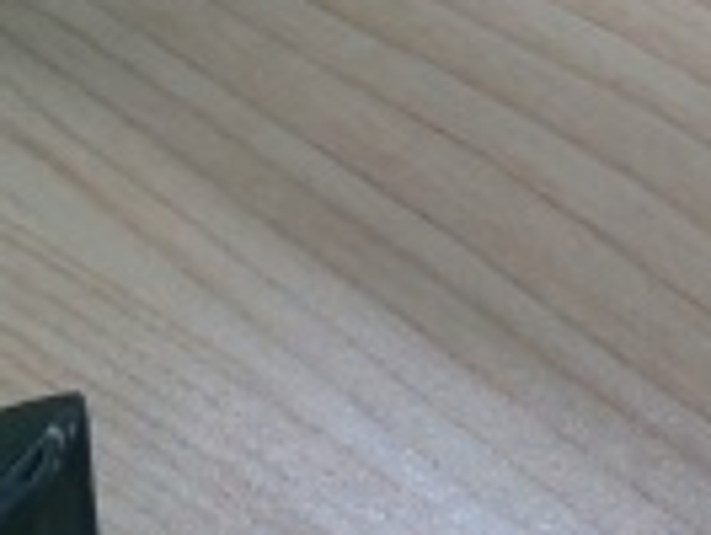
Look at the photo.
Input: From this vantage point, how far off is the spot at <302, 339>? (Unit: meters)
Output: around 0.119 metres
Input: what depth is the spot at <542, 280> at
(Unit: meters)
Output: around 0.121 metres
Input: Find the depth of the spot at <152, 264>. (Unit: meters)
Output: around 0.125 metres
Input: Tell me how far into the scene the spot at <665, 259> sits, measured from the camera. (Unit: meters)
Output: around 0.121 metres
